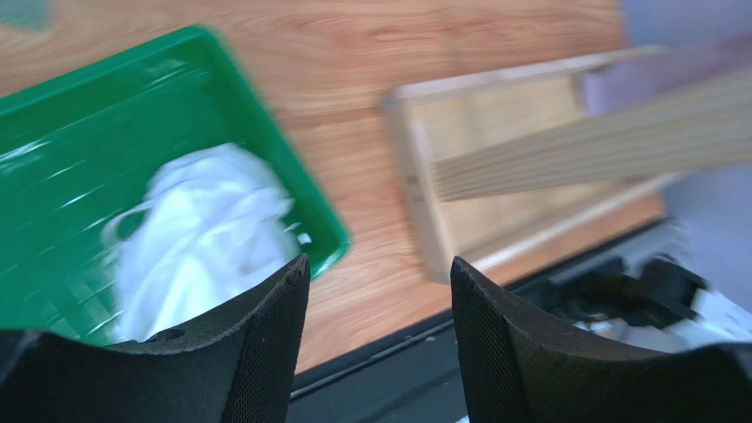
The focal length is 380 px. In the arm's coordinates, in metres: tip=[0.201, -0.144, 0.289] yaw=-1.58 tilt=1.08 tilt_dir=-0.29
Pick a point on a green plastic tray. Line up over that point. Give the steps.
Green plastic tray: at (160, 103)
Going straight down, the gripper lands at: (259, 264)
Gap right in the image ~ -0.101 m
Gap up in the image ~ 0.151 m
Image right, in the arm's axes = (cos(yaw), sin(yaw)) = (cos(-1.58), sin(-1.58)) = (-0.009, -1.000)
Image up, in the arm's axes = (-sin(yaw), cos(yaw)) = (1.000, -0.009)
Move = gap right * image right + gap up * image up = -0.101 * (-0.009, -1.000) + 0.151 * (1.000, -0.009) = (0.152, 0.100) m
New position = tip + move = (0.201, -0.144) + (0.152, 0.100) = (0.353, -0.044) m
Length of the move = sqrt(0.152**2 + 0.100**2) = 0.182 m
Lined up to begin with (within 0.02 m)? 0.182 >= 0.02, so no
